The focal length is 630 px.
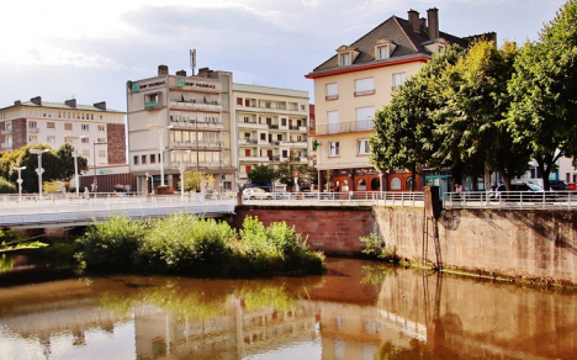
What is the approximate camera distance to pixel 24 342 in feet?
67.8

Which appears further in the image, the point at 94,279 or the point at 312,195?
the point at 312,195

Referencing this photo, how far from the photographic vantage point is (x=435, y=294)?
28767 mm

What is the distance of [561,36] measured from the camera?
27831 mm

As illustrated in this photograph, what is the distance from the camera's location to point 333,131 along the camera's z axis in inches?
2066

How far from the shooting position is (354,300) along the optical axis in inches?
1094

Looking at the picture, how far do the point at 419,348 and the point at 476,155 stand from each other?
56.4 ft

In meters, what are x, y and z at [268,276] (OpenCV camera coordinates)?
(-1.09, 5.11, 33.07)

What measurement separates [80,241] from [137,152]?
41.4m

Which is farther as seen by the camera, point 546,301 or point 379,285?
point 379,285

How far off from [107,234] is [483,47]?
895 inches

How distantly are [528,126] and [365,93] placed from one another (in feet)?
75.4

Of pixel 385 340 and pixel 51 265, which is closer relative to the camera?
pixel 385 340

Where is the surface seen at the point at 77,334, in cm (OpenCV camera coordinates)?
(-761, 557, 2190)

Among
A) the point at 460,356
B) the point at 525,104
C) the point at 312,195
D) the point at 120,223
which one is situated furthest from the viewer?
the point at 312,195

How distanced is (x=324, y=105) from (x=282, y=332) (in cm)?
3329

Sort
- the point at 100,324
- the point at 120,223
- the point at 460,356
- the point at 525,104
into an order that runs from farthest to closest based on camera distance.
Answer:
the point at 120,223 > the point at 525,104 > the point at 100,324 > the point at 460,356

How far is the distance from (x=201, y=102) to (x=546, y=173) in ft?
166

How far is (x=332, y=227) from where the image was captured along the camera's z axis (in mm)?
40999

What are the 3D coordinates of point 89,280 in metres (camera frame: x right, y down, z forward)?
(-10.69, 5.40, 32.80)

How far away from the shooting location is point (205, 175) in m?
75.5

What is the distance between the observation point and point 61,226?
3656 cm

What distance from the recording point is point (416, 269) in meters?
35.1
